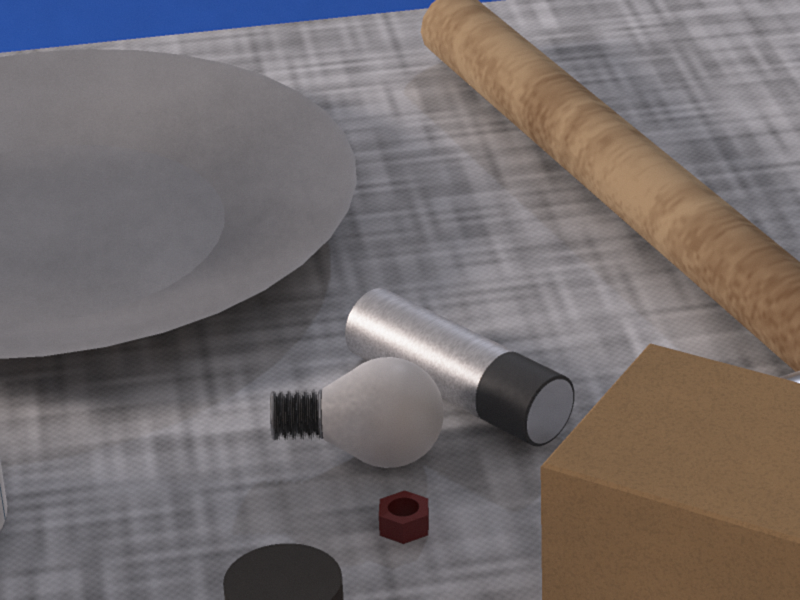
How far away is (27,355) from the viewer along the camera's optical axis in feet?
2.244

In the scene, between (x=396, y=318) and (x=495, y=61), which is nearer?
(x=396, y=318)

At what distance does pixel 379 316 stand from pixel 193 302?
58mm

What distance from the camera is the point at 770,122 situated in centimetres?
82.6

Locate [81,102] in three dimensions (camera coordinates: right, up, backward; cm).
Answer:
(-10.9, 6.8, -83.5)

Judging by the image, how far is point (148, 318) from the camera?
708mm

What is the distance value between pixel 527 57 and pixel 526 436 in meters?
0.197

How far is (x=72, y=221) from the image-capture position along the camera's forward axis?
2.555 ft

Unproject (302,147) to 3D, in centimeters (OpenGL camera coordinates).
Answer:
(-3.2, 5.0, -79.2)

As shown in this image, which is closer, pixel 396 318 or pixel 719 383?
pixel 719 383

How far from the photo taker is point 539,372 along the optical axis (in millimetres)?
663

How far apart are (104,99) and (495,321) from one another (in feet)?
0.609

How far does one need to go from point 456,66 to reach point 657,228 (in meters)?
0.138

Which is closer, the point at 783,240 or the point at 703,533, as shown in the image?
the point at 703,533

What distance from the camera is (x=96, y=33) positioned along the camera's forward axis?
288.1cm

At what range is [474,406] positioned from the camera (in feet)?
2.202

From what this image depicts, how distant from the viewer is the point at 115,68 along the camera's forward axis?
844 mm
